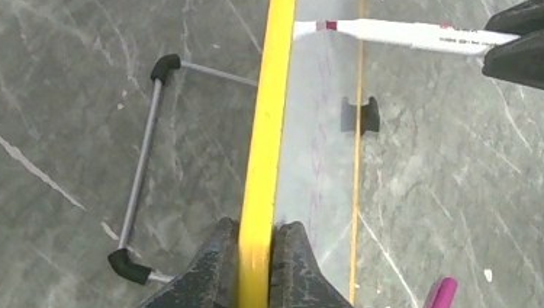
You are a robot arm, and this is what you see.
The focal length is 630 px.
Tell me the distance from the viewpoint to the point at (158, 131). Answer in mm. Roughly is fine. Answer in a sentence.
The z-distance from the camera to the point at (158, 131) is 409 mm.
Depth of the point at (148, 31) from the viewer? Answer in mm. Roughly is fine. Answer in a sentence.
Relative to the camera, the point at (148, 31) sits at a depth of 440 mm.
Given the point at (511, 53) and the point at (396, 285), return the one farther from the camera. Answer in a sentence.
When the point at (511, 53) and the point at (396, 285) are compared by camera distance, the farther is the point at (396, 285).
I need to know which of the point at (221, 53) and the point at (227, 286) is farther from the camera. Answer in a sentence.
Checking the point at (221, 53) against the point at (227, 286), the farther from the camera turns out to be the point at (221, 53).
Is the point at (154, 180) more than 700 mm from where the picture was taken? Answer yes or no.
no
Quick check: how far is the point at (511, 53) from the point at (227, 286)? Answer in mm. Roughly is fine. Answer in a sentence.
The segment joining the point at (511, 53) and the point at (227, 286) has a length of 169 mm.
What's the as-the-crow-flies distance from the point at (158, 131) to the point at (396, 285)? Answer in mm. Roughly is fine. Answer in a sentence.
The Euclidean distance from the point at (158, 131) to the point at (396, 285) measures 198 mm.
